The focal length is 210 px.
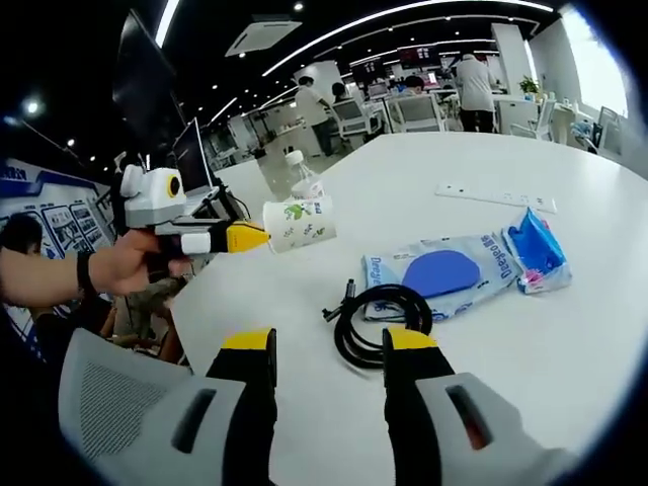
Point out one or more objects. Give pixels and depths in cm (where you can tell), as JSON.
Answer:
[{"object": "worktop", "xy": [567, 334]}, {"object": "black cable", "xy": [380, 319]}, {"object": "paper cup", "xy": [300, 224], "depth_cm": 23.7}]

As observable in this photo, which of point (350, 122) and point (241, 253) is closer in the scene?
point (241, 253)

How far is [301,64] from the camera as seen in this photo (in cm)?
414.5

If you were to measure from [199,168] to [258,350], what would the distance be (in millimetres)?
670

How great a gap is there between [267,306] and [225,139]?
5.81m

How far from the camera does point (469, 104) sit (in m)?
1.54

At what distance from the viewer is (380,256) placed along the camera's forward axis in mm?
317

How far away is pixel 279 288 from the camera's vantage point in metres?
0.36

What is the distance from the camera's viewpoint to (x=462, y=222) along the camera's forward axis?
325 millimetres

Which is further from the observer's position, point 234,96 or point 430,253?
point 234,96

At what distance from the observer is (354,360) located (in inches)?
8.04

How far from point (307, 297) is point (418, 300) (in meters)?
0.17

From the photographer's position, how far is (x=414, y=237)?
34.2 centimetres

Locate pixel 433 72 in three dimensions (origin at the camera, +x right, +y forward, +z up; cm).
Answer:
(147.4, 201.5, 232.3)

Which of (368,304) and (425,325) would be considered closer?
(425,325)

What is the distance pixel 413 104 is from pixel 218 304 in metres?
2.24

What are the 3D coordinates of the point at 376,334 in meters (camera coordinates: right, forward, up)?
(0.057, 0.231, -0.113)

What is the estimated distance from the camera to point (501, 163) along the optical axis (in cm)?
42.7
